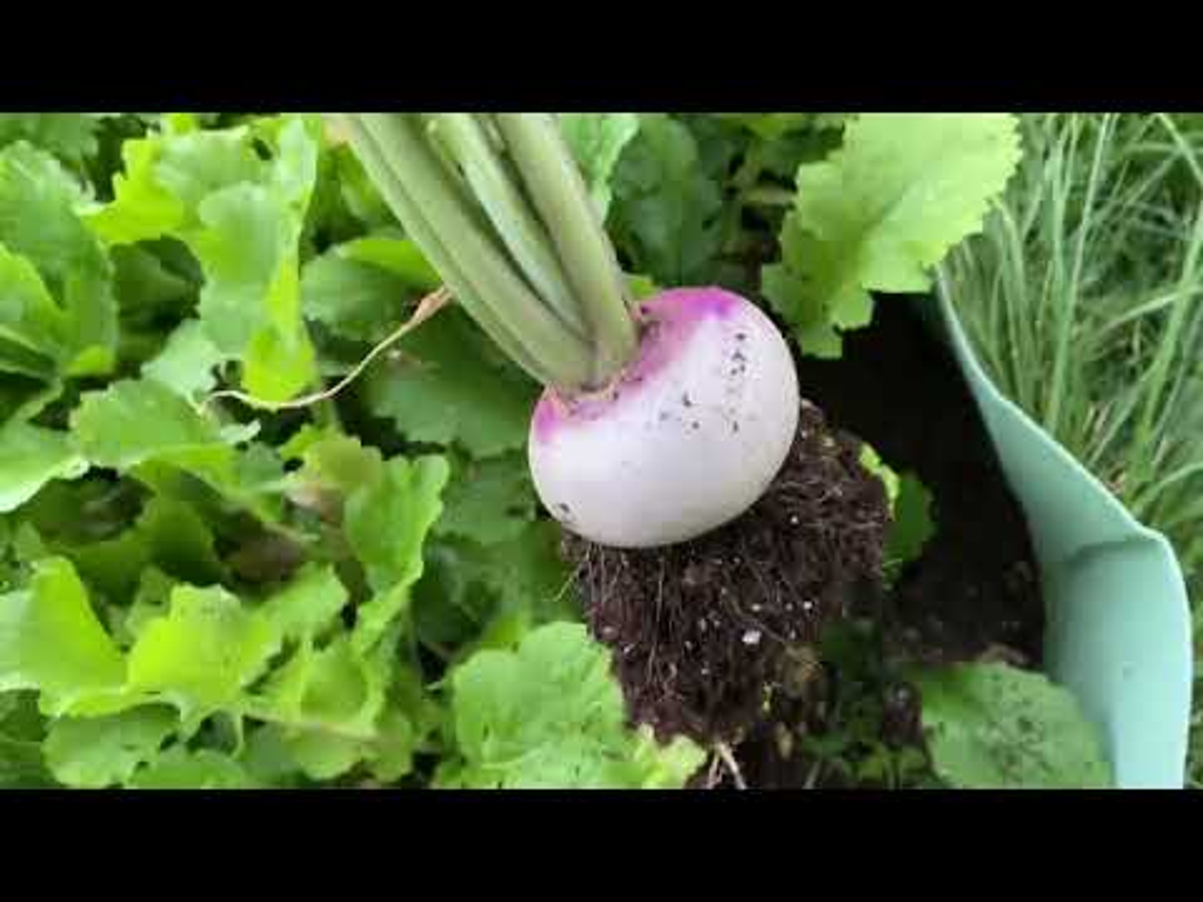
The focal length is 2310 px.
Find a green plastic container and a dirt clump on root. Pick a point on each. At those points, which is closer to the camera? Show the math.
Green plastic container: pixel (1096, 590), depth ≈ 76.5 cm
Dirt clump on root: pixel (740, 592), depth ≈ 69.5 cm
Depths: 69.5 < 76.5
Closer to the camera: dirt clump on root
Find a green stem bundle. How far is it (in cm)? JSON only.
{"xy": [507, 234], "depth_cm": 61.1}
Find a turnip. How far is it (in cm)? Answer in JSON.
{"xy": [640, 424], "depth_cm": 62.9}
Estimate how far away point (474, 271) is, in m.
0.611
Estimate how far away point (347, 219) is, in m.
0.804
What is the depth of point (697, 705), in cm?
71.9
